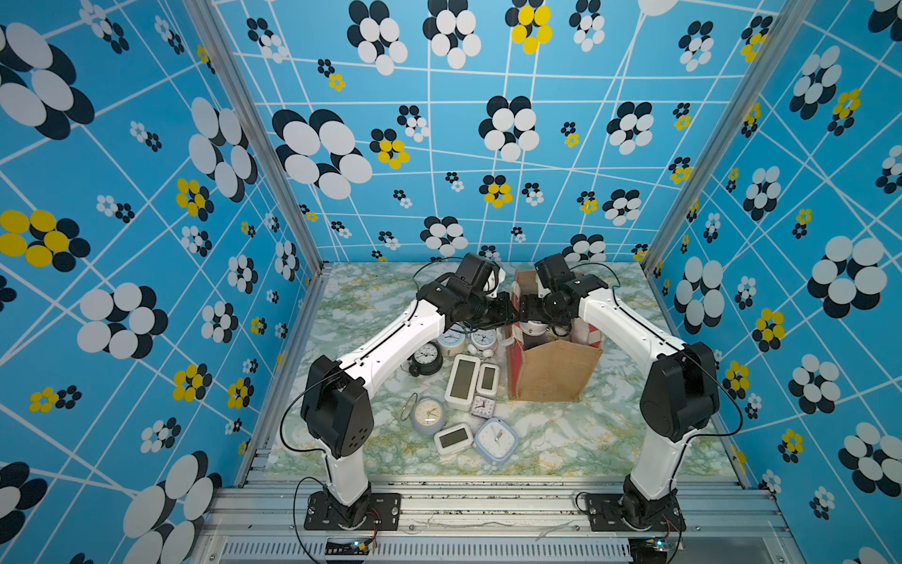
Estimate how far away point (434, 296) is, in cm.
60.1
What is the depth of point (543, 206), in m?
1.085
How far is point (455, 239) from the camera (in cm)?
119.3
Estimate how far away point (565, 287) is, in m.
0.661
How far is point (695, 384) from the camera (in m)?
0.527
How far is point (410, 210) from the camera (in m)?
1.096
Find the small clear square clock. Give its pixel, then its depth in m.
(482, 407), 0.882 m
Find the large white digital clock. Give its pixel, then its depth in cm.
(461, 391), 89.1 cm
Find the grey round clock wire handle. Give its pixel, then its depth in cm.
(427, 414), 84.7 cm
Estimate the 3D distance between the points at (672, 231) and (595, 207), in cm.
25.9
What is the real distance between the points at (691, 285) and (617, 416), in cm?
48.2
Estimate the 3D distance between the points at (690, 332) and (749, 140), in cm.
52.9
